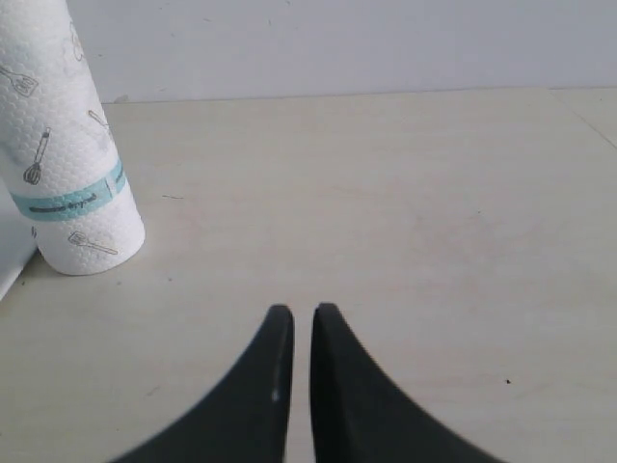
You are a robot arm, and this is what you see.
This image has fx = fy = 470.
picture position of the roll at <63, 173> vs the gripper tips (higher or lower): higher
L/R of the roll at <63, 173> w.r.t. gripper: left
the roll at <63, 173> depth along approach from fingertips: 22 centimetres
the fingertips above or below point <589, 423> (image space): above
